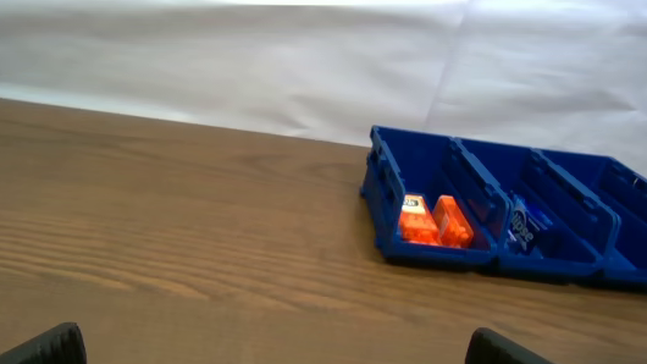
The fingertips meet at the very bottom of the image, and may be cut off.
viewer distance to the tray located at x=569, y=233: 38.7 centimetres
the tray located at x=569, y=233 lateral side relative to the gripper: right
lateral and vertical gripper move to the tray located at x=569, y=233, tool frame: 28.0 centimetres to the right, 12.4 centimetres down
